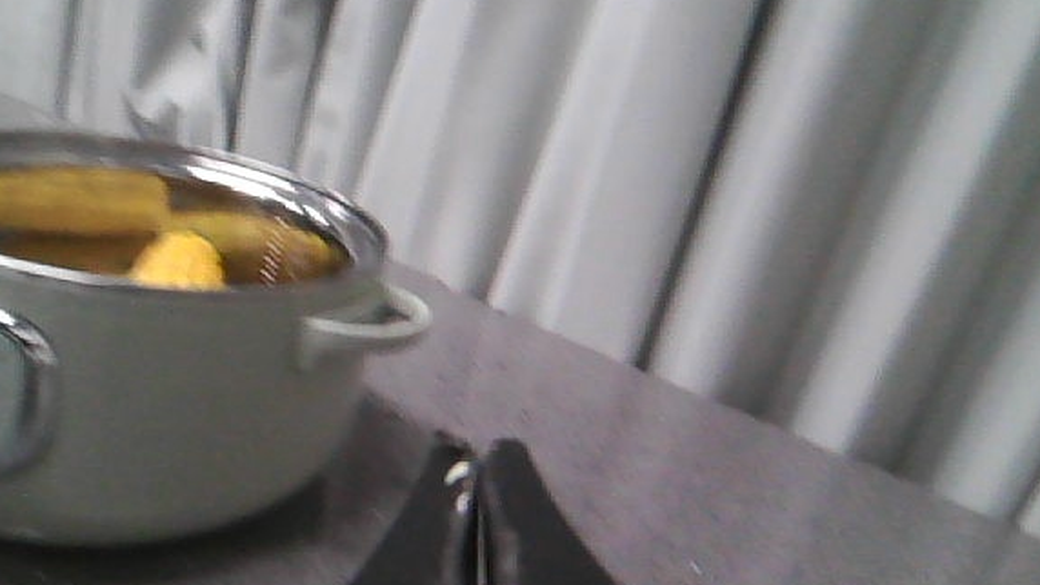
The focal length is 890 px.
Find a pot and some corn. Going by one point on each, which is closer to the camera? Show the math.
Pot: pixel (80, 406), depth ≈ 33.5 cm
Corn: pixel (180, 260), depth ≈ 47.5 cm
Compare the depths: 33.5 < 47.5
Closer: pot
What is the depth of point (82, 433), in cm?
33.8
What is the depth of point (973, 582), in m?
0.556
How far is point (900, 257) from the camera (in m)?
0.655
